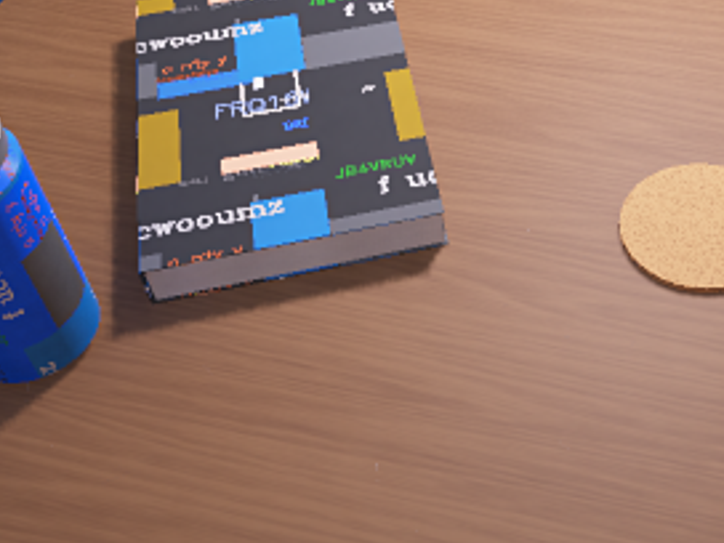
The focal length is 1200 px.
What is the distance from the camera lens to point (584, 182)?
68.8cm

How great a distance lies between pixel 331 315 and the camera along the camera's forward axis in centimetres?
65.4

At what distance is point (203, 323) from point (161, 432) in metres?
0.067

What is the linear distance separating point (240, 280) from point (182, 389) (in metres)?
0.071

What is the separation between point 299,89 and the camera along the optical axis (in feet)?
2.407

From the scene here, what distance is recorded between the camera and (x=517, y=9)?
2.617ft

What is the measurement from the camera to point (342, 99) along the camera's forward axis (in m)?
0.722

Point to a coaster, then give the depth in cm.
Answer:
(704, 227), 64.7 cm

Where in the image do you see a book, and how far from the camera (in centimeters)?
(278,134), 71.0 centimeters

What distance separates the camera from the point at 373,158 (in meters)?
0.687

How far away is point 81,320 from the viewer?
2.124ft

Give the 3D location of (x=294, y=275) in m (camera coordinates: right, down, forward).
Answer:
(-0.036, 0.002, 0.675)

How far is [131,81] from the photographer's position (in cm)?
80.2

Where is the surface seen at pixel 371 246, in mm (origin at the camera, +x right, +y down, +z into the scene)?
(5, -14, 668)
